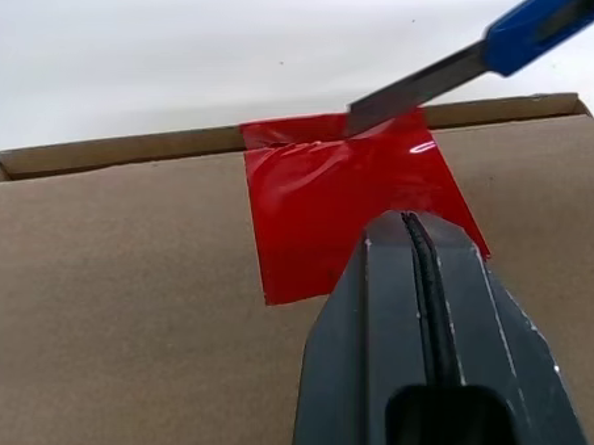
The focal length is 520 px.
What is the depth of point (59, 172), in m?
0.11
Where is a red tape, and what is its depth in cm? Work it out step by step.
Location: (321, 184)
Edge pixels: (253, 216), (452, 176)
Apparent size = √((452 - 253)² + (216 - 176)²) = 203 px
Actual size ≈ 4.6 cm
Depth = focal length × actual size / apparent size = 520 × 4.6 / 203 = 11.8 cm
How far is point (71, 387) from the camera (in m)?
0.08
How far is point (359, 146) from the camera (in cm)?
12.1
